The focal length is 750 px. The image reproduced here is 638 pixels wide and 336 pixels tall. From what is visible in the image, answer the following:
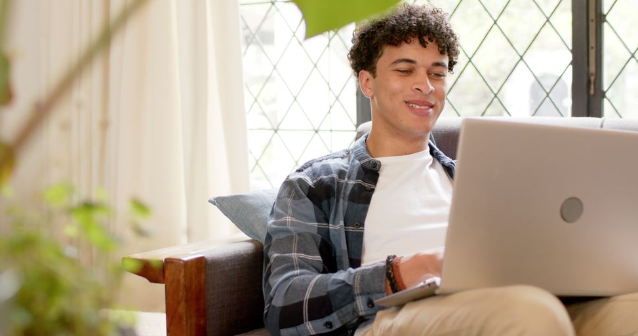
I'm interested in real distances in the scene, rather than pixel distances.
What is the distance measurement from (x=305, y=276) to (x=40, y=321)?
4.12 ft

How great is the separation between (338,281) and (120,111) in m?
1.89

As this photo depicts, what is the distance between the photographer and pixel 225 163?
3.05m

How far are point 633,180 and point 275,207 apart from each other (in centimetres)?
79

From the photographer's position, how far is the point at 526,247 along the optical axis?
115cm

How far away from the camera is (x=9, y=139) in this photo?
23 cm

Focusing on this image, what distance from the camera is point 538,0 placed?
8.59ft

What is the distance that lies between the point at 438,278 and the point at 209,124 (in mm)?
1877

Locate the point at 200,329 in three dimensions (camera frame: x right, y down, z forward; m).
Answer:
(-0.24, 0.33, 1.55)

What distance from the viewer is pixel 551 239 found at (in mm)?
1158

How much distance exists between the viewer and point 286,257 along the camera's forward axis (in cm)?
158

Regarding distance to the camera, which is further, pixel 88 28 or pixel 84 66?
pixel 88 28

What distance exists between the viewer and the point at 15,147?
214mm

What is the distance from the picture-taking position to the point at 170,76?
3.03 m

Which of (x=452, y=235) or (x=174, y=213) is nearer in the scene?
(x=452, y=235)

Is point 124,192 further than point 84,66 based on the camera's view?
Yes

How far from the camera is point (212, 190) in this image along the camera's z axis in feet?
9.96

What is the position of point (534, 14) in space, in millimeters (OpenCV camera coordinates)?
(754, -540, 2631)

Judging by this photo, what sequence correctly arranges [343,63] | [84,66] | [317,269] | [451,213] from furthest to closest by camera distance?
[343,63] → [317,269] → [451,213] → [84,66]

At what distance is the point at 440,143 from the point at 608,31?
873 mm

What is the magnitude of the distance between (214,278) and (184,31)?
5.51 ft

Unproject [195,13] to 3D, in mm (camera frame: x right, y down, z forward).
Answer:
(-493, -619, 3002)

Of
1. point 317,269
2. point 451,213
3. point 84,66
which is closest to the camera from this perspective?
point 84,66
